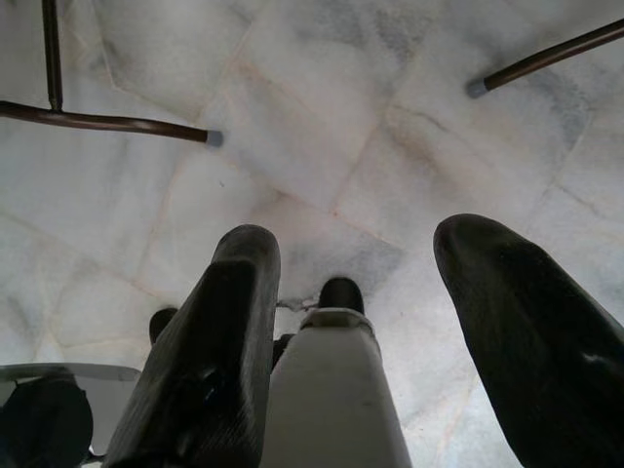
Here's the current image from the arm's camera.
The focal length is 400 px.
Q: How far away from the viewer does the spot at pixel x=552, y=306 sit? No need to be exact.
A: About 63 mm.
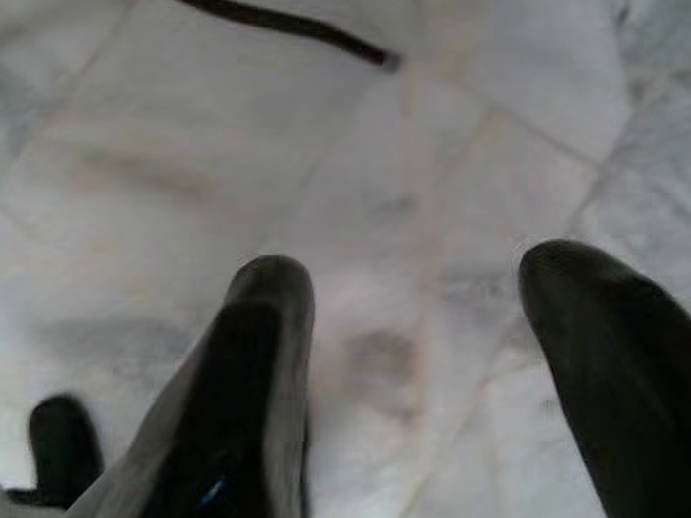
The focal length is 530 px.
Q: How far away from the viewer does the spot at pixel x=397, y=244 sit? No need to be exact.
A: About 648 mm.
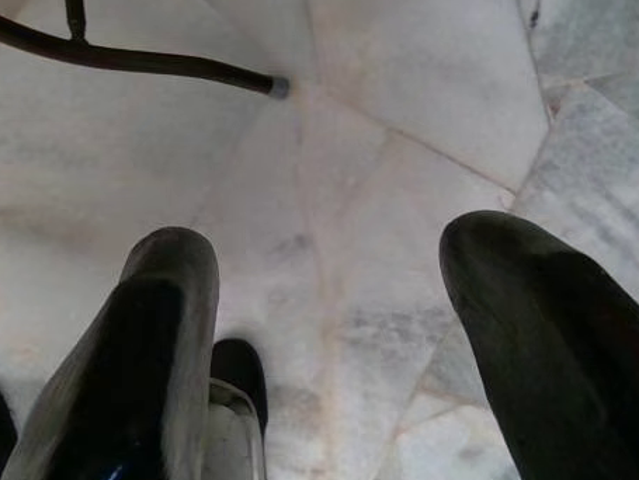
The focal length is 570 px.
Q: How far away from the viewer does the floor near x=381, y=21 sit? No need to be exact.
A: About 693 mm.
